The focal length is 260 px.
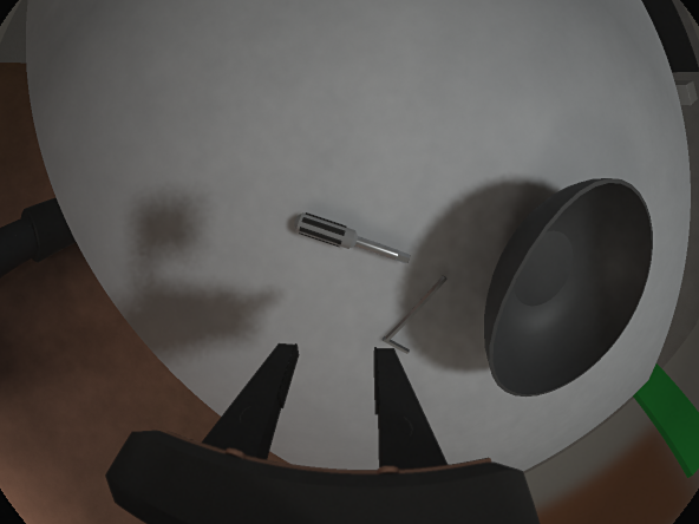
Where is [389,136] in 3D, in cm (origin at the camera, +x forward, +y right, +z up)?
(16.6, 2.8, 8.7)

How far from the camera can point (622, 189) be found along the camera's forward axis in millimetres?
109

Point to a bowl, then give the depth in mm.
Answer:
(567, 286), 204 mm

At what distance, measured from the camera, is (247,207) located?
0.19 m

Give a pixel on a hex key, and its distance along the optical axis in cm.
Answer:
(410, 315), 21.6 cm

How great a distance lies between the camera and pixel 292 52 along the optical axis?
14.1cm

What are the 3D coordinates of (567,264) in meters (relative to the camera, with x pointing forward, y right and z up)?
(0.196, 0.217, -0.004)

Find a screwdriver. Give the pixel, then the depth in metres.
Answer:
(343, 236), 0.180 metres

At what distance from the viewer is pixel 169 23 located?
0.387 feet

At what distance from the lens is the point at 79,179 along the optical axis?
0.17 metres

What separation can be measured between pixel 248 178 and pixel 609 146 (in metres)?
0.34

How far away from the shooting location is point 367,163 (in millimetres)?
174

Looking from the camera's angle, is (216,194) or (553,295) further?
(553,295)

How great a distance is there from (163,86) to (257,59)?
0.294ft

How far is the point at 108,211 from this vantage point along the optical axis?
0.19 m

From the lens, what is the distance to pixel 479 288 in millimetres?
211

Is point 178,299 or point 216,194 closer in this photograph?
point 216,194

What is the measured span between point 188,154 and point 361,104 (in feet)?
0.46

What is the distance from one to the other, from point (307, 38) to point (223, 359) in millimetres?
310

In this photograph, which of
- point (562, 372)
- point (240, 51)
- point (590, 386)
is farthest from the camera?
point (590, 386)
